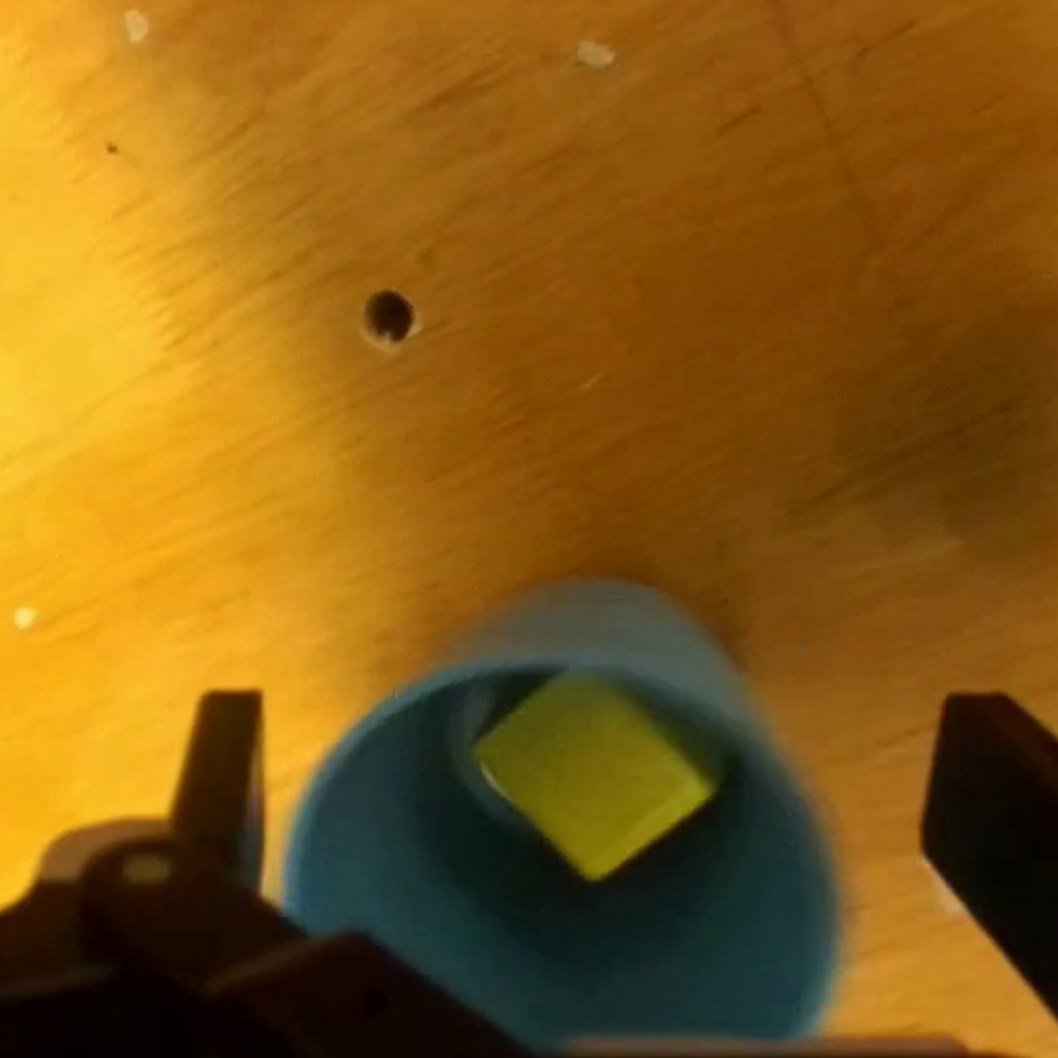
**If the yellow block at (595,772) and the blue cup at (368,839) were both pushed rightward across the camera's view, which of the yellow block at (595,772) or the blue cup at (368,839) would be in the lead?**
the yellow block

**Would the claim 'the yellow block at (595,772) sits to the left of the blue cup at (368,839) from the camera's view' be a mistake?**
yes

